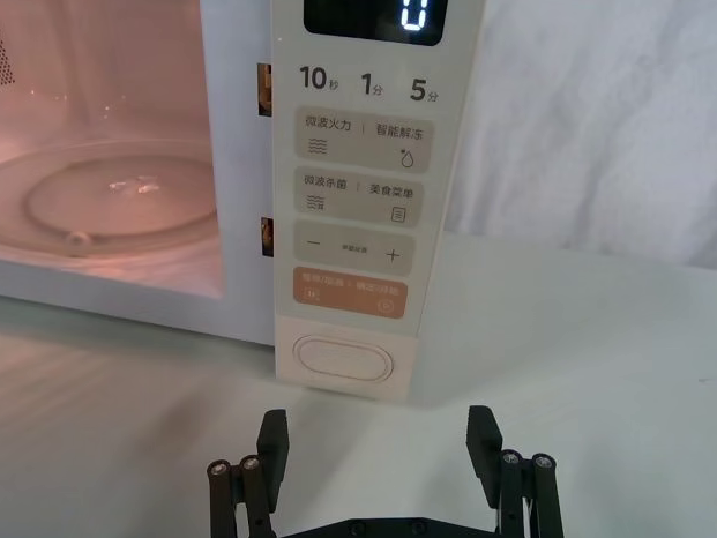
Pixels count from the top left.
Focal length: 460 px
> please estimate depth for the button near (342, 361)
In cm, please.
26.3 centimetres
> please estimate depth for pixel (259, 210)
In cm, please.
22.2 centimetres
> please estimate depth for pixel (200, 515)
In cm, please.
21.9 centimetres
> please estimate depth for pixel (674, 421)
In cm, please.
29.7 centimetres
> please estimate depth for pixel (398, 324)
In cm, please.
24.2 centimetres
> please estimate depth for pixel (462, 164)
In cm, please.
54.2 centimetres
